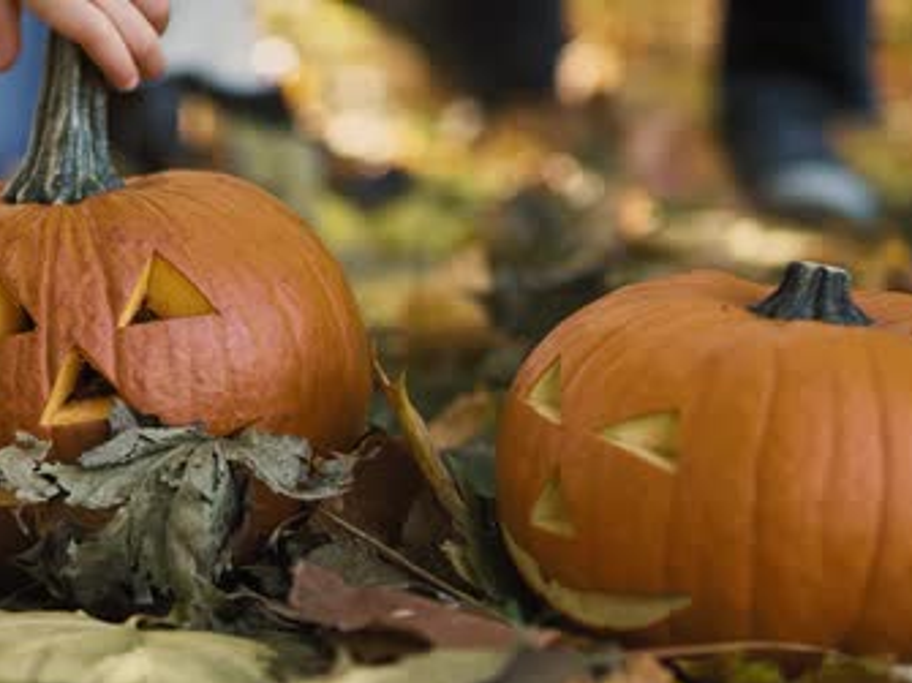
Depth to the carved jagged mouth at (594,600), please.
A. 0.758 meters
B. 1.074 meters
B
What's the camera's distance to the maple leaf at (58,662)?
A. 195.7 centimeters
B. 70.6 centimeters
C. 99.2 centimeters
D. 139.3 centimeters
C
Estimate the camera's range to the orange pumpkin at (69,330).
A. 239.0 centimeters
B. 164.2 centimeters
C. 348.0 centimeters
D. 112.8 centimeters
D
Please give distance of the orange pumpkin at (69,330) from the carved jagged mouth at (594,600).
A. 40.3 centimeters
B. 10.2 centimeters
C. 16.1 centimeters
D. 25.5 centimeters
D
